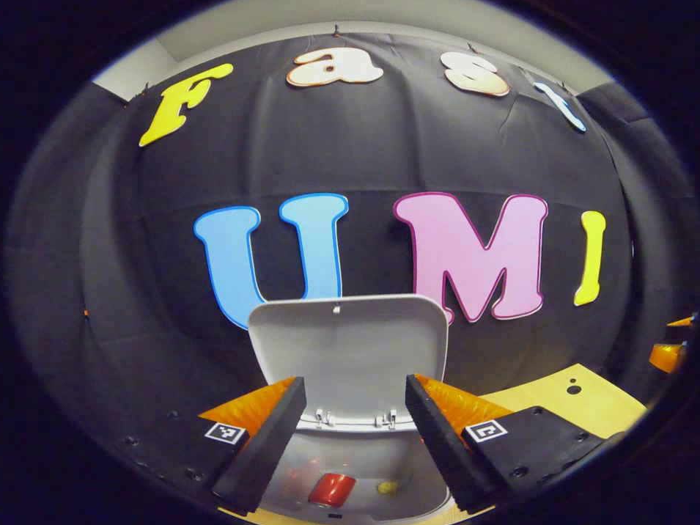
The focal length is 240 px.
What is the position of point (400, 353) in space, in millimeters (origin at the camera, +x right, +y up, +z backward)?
(46, -94, -195)

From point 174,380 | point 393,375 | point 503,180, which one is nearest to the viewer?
point 393,375

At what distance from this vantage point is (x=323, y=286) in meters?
0.436

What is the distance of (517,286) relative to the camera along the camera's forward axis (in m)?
0.420

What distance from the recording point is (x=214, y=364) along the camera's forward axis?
1.642 ft

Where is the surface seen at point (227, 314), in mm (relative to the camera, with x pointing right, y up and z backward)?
(-273, -130, -459)

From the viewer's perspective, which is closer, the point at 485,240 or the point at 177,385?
the point at 485,240

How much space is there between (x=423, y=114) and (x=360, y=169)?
212 millimetres

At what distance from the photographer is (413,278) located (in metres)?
0.432

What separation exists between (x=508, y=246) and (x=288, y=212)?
1.470 feet

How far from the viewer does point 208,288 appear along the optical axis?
45.1 cm

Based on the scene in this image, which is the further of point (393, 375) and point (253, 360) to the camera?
point (253, 360)

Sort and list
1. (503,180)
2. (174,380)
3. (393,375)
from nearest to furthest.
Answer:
(393,375), (503,180), (174,380)

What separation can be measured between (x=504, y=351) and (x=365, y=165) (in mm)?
583

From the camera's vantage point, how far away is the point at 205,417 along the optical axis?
6.9 cm

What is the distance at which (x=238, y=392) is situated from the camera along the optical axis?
0.519 metres

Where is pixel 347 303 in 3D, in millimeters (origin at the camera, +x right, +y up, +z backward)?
(-2, -37, -183)

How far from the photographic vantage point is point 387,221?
41.7 cm

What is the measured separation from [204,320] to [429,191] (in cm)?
59.6

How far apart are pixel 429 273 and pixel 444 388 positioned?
1.095 feet

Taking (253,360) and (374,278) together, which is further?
(253,360)

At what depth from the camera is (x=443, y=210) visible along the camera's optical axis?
1.331ft

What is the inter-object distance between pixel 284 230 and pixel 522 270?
50.6cm
